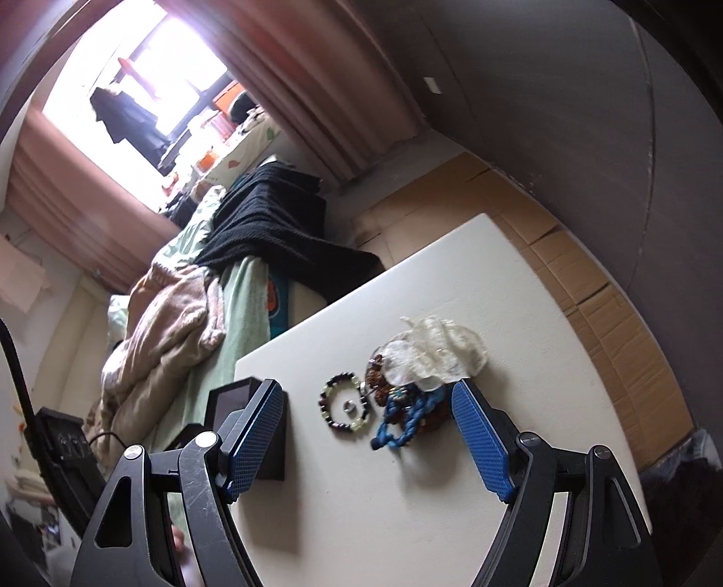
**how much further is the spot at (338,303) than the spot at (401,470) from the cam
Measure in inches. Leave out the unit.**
6.0

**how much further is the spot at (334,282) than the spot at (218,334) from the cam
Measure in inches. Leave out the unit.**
15.1

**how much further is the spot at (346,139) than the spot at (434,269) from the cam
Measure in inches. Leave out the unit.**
39.2

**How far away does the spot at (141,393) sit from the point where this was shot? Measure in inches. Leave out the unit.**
20.2

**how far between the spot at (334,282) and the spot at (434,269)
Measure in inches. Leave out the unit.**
24.7

